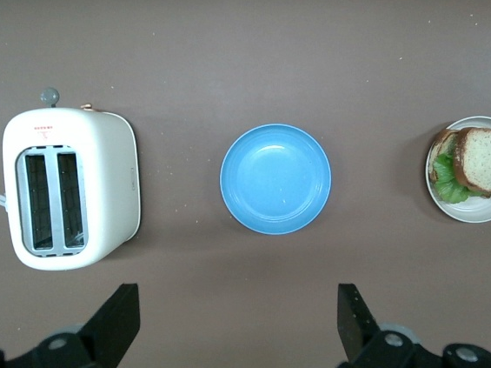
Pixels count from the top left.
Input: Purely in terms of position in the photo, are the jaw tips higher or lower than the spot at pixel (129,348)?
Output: higher
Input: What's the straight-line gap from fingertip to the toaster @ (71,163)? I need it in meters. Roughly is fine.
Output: ~0.41m
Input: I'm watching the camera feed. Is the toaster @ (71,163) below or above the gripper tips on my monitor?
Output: above
